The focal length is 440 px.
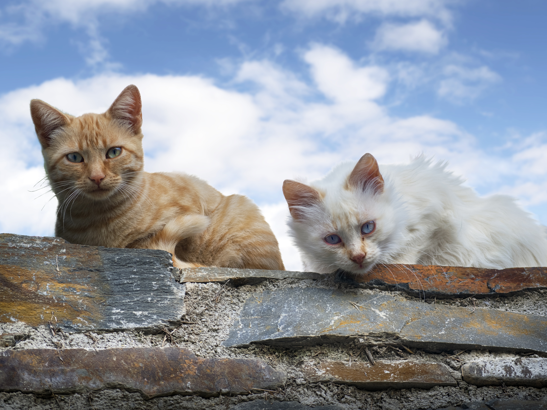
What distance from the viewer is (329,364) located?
75.2 inches

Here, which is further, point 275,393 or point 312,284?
point 312,284

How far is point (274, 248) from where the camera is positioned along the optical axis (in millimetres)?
2832

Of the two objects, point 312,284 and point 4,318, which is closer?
point 4,318

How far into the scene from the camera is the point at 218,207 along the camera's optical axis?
3.06 m

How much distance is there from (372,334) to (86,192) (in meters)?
1.77

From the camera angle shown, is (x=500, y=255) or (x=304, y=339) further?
(x=500, y=255)

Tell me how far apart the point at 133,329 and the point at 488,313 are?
65.7 inches

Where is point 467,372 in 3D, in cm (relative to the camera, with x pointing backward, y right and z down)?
(-196, 86, 74)

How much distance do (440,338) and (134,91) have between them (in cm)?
223

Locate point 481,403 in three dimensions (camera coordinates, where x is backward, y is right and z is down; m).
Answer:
(-1.91, 0.90, 0.86)

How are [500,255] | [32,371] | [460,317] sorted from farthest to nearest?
[500,255], [460,317], [32,371]

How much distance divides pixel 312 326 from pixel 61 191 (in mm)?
1728

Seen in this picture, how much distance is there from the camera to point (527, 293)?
2250 millimetres

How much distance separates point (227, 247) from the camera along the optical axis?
277 centimetres

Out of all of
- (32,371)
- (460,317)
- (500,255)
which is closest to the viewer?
(32,371)

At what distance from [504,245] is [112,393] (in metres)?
2.35

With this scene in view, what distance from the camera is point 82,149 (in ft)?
8.57

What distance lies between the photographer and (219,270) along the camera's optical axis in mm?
2181

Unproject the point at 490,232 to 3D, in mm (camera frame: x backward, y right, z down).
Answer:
(-2798, 1371, 174)

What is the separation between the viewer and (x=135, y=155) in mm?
2753

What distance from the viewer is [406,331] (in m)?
2.00

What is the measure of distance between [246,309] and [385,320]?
0.65 meters
